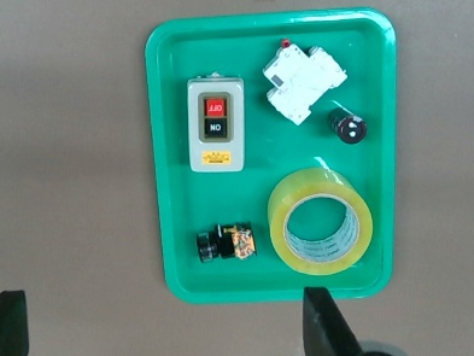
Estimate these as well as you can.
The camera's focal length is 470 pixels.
Can you tell me whether the switch box near x=215, y=97 or the green tray near x=234, y=46 is smaller in real life? Answer: the switch box
Horizontal direction for moving the tape to the green tray near x=234, y=46? (left/right) Answer: left
with the switch box near x=215, y=97 as reference, is the tape up or down in the image Answer: down
Can you confirm whether the tape is narrower than 5 cm? (yes/no) Answer: no
Compared with the switch box near x=215, y=97, is the tape further right or left in the photo? Answer: right
If someone slid the tape over to the green tray near x=234, y=46, would it travel up or down in the frame? Answer: up
